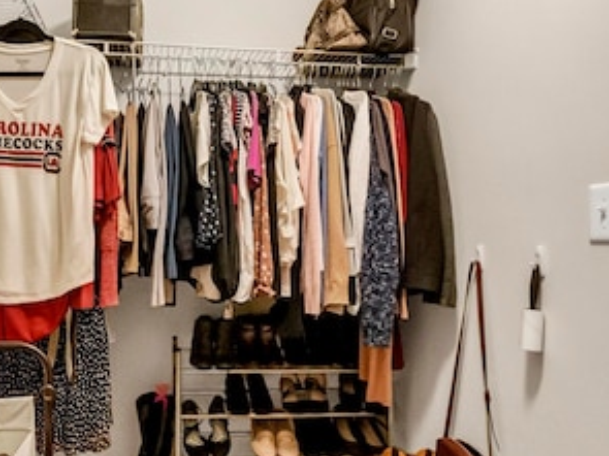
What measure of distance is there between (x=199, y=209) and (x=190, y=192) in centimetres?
7

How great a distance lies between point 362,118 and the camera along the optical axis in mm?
1991

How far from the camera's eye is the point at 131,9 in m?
2.04

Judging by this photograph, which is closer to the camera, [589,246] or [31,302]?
[589,246]

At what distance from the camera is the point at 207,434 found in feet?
7.23

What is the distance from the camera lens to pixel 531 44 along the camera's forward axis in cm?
155

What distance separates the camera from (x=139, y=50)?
7.44 feet

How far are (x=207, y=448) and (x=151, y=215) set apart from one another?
966 mm

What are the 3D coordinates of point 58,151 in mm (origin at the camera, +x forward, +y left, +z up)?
(1632, 764, 232)

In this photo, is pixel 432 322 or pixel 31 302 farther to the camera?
pixel 432 322

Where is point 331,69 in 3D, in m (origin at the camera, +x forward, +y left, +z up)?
(2.42, -0.11, 0.69)

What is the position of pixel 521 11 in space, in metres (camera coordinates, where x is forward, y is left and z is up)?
(1.60, -0.60, 0.60)

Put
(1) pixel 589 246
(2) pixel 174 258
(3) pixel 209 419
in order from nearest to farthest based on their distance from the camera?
(1) pixel 589 246
(2) pixel 174 258
(3) pixel 209 419

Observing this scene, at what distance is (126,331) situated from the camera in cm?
232

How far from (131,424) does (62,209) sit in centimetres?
115

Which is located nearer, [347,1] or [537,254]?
[537,254]

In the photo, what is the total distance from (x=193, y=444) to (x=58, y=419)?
0.53 meters

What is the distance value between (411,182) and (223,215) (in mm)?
690

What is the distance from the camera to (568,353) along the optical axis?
134 centimetres

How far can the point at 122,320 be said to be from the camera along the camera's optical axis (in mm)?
2312

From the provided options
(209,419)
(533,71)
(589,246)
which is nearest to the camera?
(589,246)

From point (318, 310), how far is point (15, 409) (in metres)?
1.05

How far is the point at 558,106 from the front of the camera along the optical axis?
1.43m
